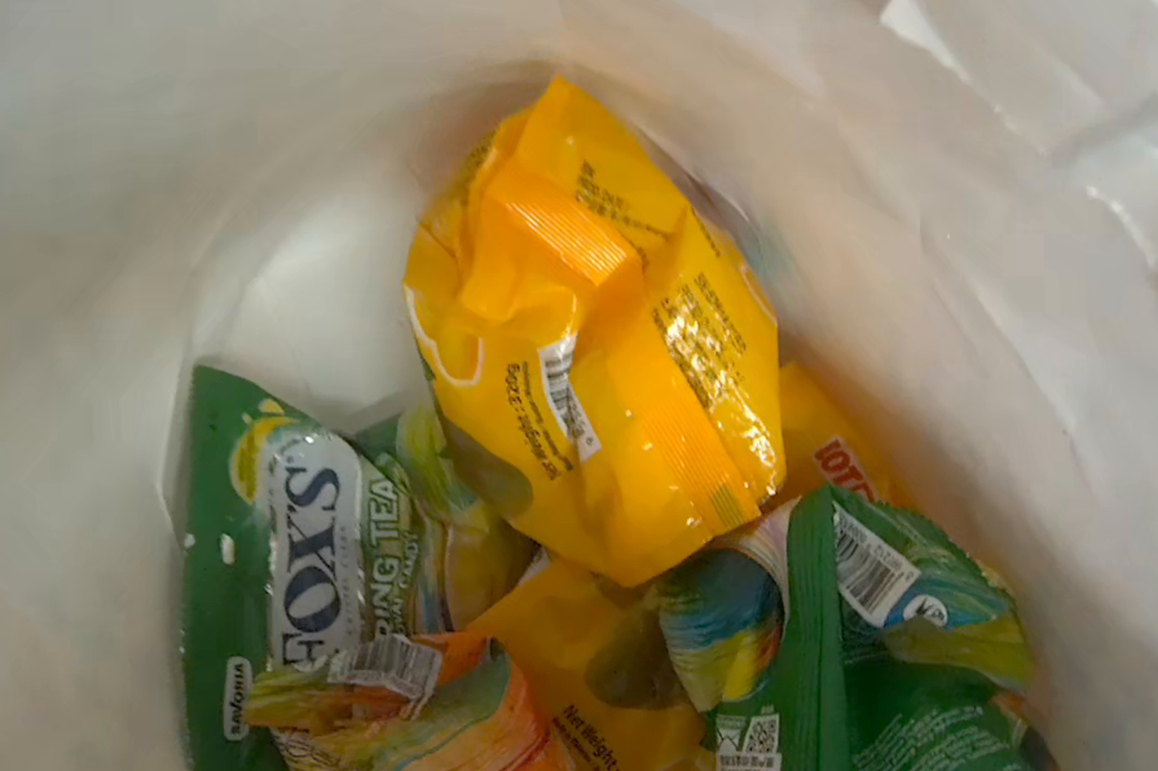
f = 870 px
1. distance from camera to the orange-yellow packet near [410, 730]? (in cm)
24.1 cm
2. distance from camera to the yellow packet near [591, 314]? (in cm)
25.0 cm
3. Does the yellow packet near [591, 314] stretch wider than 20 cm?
No
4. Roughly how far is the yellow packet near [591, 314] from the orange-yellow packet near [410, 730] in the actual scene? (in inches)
4.7 in
